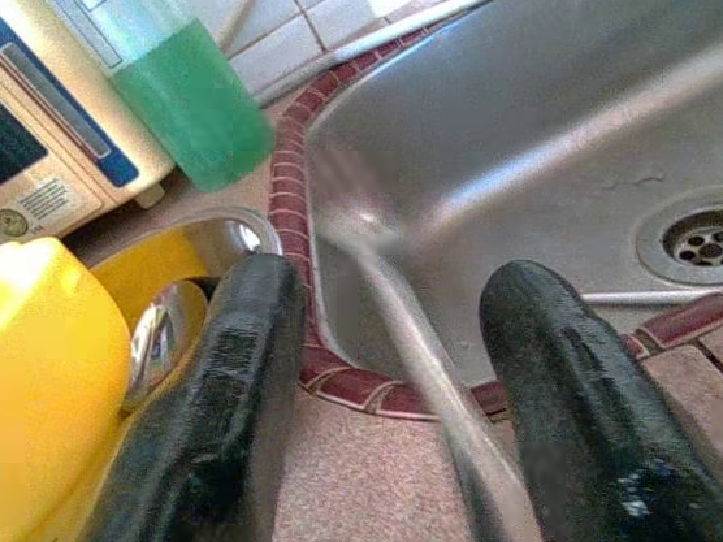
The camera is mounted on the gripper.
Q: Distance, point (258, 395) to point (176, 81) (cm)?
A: Approximately 25.6 cm.
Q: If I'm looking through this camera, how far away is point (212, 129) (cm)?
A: Approximately 29.2 cm.
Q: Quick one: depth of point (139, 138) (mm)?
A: Approximately 297 mm.
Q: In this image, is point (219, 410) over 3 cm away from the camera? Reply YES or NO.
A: YES.
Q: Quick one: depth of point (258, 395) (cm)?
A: Approximately 6.5 cm.
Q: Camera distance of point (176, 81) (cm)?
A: Approximately 27.5 cm.
